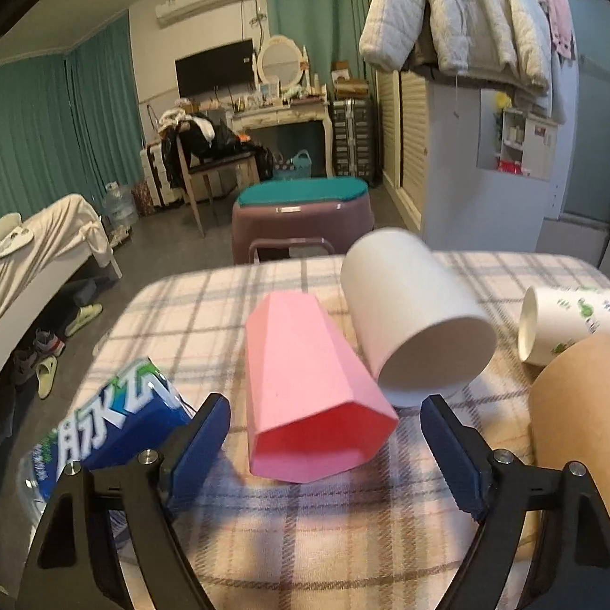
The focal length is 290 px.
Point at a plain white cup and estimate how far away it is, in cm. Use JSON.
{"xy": [410, 323], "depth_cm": 12.2}
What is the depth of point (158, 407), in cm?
10.1
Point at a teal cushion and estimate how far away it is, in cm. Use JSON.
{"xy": [304, 192], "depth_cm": 61.3}
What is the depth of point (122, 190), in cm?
193.1
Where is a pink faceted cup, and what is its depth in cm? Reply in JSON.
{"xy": [307, 389], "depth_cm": 10.6}
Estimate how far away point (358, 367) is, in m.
0.12
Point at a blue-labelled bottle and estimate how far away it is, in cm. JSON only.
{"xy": [110, 422], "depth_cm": 9.2}
